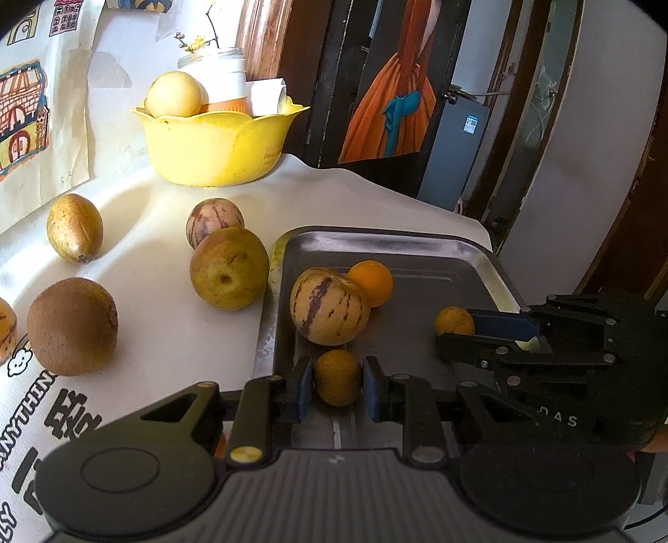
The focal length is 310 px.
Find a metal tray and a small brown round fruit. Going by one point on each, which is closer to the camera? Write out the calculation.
Metal tray: at (418, 251), depth ≈ 27.8 cm
Small brown round fruit: at (337, 377), depth ≈ 13.8 cm
Compare the depths: 13.8 < 27.8
Closer: small brown round fruit
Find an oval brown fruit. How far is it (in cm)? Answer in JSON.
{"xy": [74, 228], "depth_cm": 17.1}
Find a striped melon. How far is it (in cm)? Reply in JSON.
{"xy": [328, 307], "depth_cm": 16.2}
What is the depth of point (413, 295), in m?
0.234
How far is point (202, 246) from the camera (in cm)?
17.2
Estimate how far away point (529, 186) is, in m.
1.229
